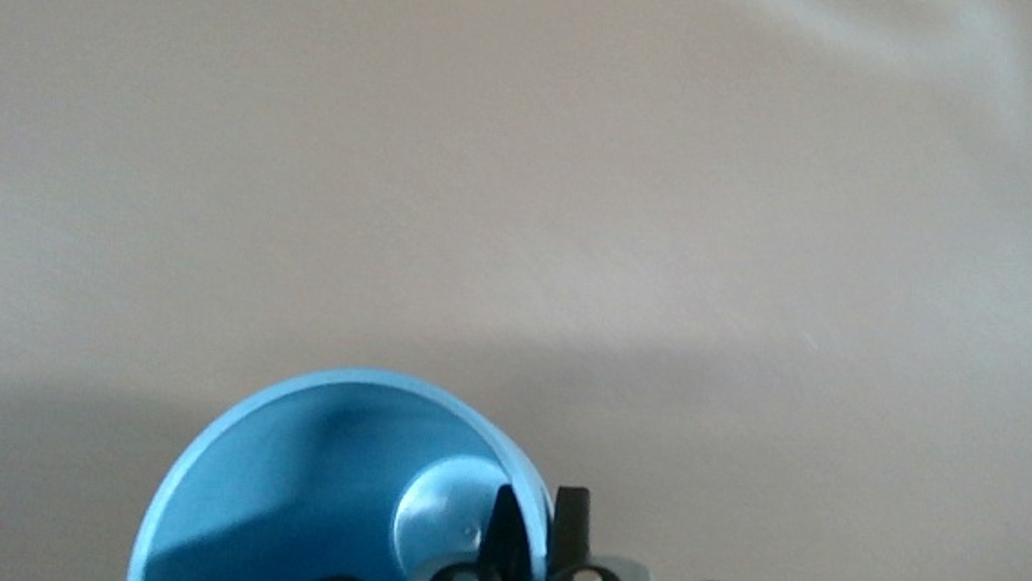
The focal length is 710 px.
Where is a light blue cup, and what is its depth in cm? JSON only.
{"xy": [357, 472], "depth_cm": 18.0}
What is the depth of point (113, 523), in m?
0.253
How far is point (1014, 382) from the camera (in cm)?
48.0
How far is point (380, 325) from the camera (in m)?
0.297
